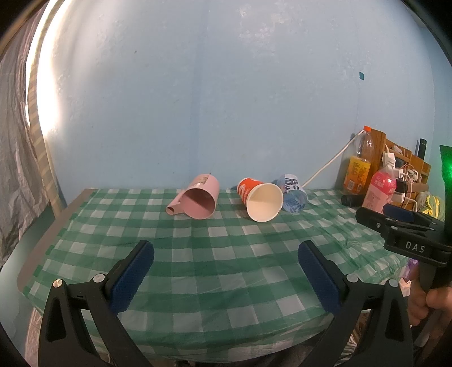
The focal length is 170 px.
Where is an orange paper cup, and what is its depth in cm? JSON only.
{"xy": [262, 199], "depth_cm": 39.5}
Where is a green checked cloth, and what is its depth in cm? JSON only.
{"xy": [225, 291], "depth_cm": 21.5}
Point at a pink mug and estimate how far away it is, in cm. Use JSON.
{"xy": [197, 201], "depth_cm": 39.4}
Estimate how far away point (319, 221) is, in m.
0.387
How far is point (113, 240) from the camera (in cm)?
27.0
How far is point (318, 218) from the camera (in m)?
0.400
